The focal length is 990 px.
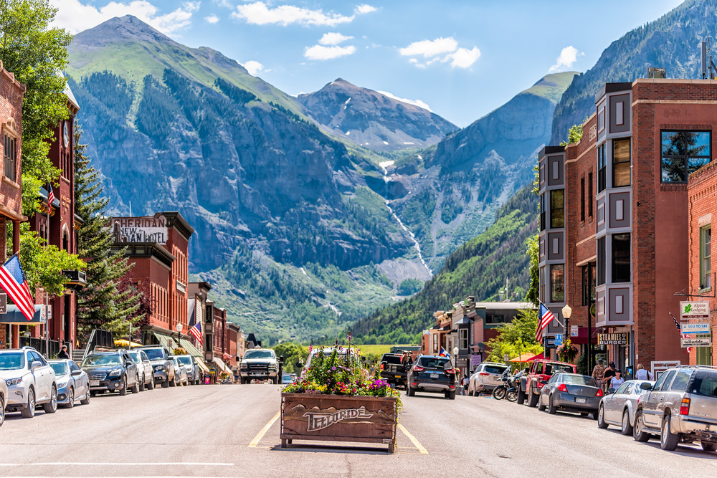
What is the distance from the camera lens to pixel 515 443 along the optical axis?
834 inches

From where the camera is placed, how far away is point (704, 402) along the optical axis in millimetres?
20500

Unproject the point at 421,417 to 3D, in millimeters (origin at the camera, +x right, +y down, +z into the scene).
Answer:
(1871, 5265, 29094)

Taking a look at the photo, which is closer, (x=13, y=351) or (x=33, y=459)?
(x=33, y=459)

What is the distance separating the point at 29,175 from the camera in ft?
143

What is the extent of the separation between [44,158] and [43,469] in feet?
108

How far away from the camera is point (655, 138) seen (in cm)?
4178

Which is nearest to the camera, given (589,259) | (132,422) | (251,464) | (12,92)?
(251,464)

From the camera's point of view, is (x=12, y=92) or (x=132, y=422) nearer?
(x=132, y=422)

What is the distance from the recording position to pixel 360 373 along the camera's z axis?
1866 centimetres

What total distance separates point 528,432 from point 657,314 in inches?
731

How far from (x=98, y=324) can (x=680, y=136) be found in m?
40.5

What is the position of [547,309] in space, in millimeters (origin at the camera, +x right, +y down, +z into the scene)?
(10245, 3810, 53500)

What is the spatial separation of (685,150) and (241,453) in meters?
30.2

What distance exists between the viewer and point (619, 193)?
43094 mm

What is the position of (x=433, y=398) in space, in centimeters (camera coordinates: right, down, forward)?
(333, 708, 4391)

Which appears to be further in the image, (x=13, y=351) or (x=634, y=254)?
(x=634, y=254)

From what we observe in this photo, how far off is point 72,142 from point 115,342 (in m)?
14.7

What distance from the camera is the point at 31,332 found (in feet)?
166

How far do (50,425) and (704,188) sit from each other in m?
23.5

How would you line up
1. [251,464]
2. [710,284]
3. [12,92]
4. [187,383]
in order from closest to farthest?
[251,464] → [710,284] → [12,92] → [187,383]

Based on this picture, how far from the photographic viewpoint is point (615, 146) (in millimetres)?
43500

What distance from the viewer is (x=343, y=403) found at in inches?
711
